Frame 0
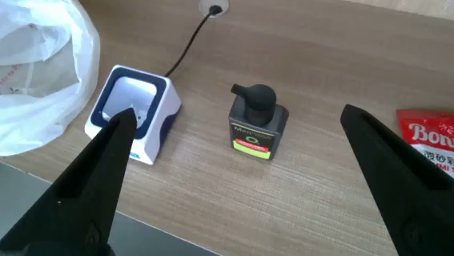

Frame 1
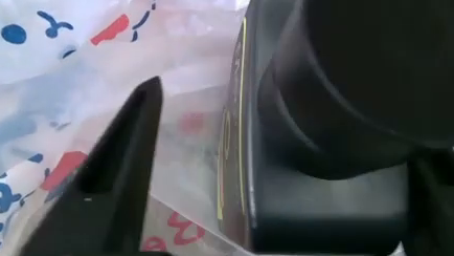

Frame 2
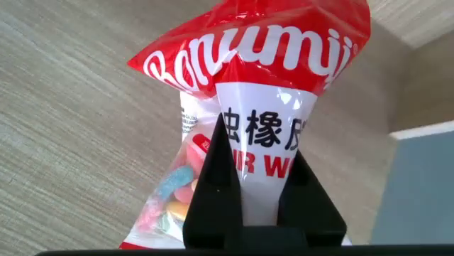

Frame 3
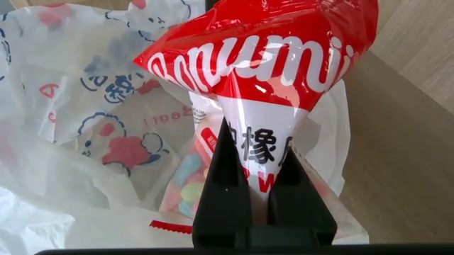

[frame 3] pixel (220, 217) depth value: 6.5 cm.
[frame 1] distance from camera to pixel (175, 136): 16.9 cm.
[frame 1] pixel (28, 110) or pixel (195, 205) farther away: Pixel (195, 205).
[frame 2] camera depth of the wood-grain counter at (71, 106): 20.5 cm.
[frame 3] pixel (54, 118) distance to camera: 20.9 cm.
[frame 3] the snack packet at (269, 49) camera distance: 7.5 cm.
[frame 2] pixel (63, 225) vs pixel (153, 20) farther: Pixel (153, 20).
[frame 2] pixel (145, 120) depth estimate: 21.8 cm.
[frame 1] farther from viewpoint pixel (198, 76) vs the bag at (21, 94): Pixel (198, 76).
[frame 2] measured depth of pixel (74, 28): 22.0 cm.
